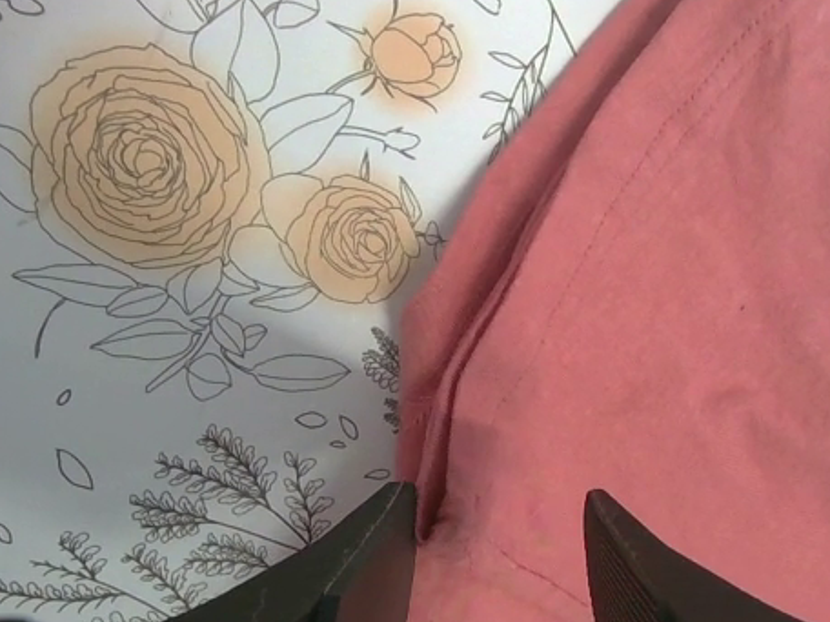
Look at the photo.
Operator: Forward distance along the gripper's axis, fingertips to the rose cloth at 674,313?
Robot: Approximately 2.4 inches
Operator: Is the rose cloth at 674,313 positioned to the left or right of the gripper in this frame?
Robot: Right
